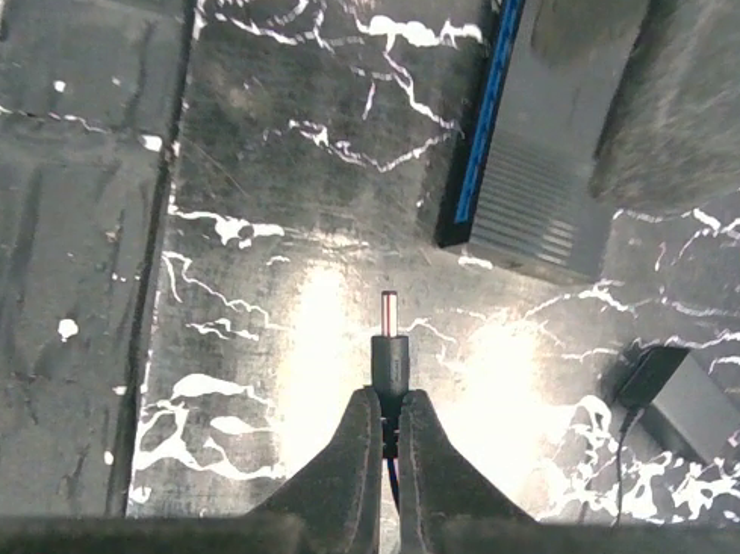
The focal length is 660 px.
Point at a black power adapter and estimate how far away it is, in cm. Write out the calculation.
Pixel: (669, 392)
Edge pixels: (639, 360), (724, 448)
Apparent size = √((724 - 639)² + (448 - 360)²) = 122 px
Physical size ≈ 5.7 cm
Depth = focal length × physical size / apparent size = 660 × 5.7 / 122 = 30.8 cm
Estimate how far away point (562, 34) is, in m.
0.277
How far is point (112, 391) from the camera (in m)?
0.252
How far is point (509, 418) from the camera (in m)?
0.305
